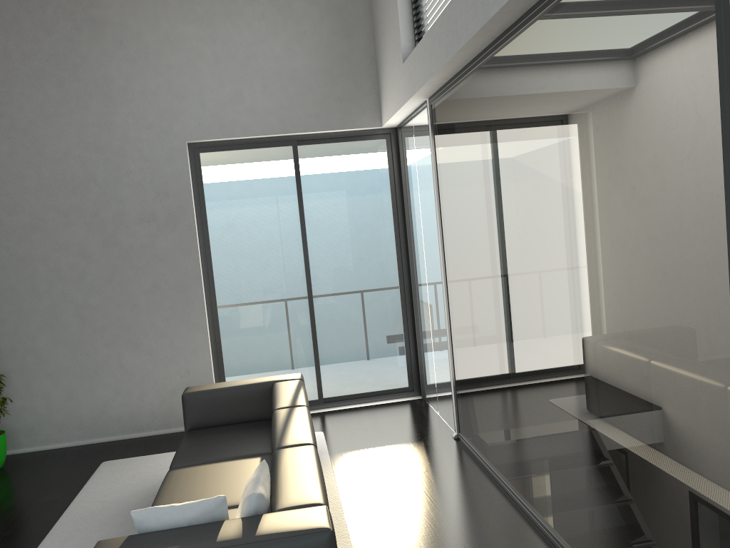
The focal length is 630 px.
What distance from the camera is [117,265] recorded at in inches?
230

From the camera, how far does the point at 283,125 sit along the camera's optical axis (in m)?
5.97

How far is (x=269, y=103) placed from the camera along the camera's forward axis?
19.5 ft

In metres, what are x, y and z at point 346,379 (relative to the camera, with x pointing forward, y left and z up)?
(6.34, 0.18, -1.06)

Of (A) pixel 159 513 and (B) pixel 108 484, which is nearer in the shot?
(A) pixel 159 513

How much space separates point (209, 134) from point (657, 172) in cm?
458

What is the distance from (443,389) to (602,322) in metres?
2.98

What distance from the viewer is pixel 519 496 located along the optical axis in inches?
150

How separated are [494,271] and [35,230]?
4.23 m

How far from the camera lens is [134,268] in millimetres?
5864

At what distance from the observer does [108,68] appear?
18.8ft

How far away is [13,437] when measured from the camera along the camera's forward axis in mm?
5806

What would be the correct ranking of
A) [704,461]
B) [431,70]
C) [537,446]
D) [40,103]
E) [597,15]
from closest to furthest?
1. [704,461]
2. [597,15]
3. [537,446]
4. [431,70]
5. [40,103]

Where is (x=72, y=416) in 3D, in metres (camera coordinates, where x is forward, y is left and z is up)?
(5.87, 2.72, -1.32)

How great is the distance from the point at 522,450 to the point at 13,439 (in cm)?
469

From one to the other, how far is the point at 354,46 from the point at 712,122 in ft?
15.3

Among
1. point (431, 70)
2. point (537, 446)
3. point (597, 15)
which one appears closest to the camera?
point (597, 15)

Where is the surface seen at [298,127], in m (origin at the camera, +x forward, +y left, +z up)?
(6.00, 0.63, 1.39)

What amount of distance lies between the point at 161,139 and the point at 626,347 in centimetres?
471

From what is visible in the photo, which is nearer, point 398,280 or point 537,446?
point 537,446

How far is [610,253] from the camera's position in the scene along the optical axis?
247 cm

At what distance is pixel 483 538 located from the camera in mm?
3480

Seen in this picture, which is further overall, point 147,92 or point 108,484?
point 147,92
